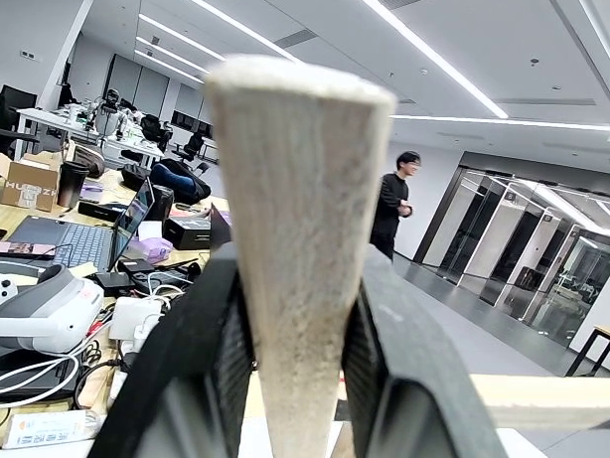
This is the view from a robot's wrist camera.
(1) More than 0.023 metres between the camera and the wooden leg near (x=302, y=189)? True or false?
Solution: true
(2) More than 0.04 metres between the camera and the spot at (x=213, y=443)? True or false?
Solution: true
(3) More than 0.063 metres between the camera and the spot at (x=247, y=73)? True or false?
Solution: false
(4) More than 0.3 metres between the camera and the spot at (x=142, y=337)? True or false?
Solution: true
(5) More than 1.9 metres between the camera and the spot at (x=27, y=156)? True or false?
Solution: false
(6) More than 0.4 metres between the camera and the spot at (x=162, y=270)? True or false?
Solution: true
